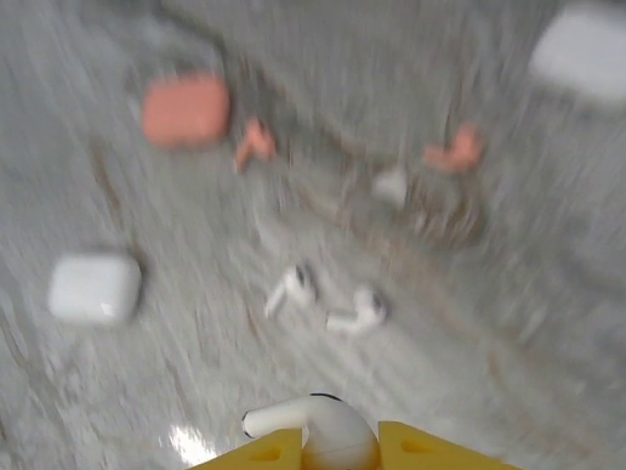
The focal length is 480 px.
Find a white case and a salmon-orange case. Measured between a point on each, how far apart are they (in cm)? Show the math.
White case: pixel (94, 288), depth ≈ 28.3 cm
Salmon-orange case: pixel (186, 109), depth ≈ 29.9 cm
Gap across the image ≈ 12.3 cm
Depth gap = 29.9 - 28.3 = 1.6 cm
Straight-line distance = sqrt(gap across the image^2 + depth gap^2) = sqrt(12.3^2 + 1.6^2) = 12.4 cm
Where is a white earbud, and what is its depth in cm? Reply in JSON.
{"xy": [334, 446], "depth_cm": 8.7}
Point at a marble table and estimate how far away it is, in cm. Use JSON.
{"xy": [576, 294], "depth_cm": 22.9}
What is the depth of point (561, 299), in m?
0.230
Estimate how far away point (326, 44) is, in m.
0.307
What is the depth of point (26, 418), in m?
0.297
